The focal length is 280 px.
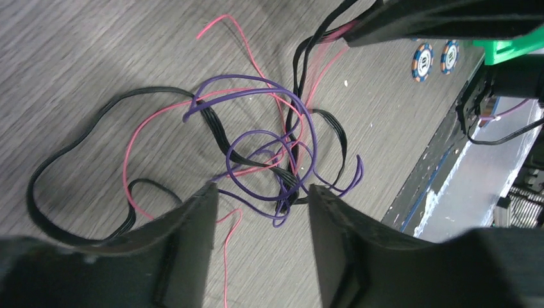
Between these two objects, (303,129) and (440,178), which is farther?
(440,178)

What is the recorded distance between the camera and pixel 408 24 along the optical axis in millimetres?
120

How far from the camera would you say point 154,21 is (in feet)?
0.442

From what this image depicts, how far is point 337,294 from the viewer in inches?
3.65

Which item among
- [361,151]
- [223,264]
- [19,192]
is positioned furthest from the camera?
[361,151]

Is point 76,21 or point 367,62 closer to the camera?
point 76,21

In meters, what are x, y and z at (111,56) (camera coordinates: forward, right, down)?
(0.128, -0.075, -0.046)

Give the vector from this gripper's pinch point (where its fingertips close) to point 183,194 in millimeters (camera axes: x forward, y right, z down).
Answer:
(21, -51, 6)

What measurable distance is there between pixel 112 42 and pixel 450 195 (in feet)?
1.752

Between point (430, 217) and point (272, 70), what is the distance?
400mm

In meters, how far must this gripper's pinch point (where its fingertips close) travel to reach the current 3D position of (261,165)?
0.040

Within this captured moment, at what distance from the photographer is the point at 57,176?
12.7 centimetres

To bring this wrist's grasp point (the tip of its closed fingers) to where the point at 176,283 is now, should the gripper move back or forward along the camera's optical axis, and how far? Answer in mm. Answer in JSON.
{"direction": "back", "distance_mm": 70}

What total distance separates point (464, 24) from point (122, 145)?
17.7 cm

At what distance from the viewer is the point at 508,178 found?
0.739 m

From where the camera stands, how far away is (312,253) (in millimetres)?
272

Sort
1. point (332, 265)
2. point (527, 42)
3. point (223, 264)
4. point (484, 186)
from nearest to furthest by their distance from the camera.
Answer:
point (332, 265), point (223, 264), point (527, 42), point (484, 186)

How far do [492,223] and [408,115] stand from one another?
2.244 ft

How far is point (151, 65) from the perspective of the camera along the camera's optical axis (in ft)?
0.457

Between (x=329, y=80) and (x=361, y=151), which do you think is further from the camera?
(x=361, y=151)

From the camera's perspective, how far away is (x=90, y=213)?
0.140 metres

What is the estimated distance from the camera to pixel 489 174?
1.997 ft

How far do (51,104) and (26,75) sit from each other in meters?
0.014

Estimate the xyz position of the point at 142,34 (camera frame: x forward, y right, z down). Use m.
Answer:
(0.134, -0.063, -0.058)

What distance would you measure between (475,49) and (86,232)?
49.0cm

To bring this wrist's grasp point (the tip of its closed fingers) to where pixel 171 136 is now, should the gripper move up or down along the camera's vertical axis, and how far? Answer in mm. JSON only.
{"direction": "up", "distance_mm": 29}

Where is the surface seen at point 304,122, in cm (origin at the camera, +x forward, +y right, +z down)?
(21.6, 2.5, -2.5)
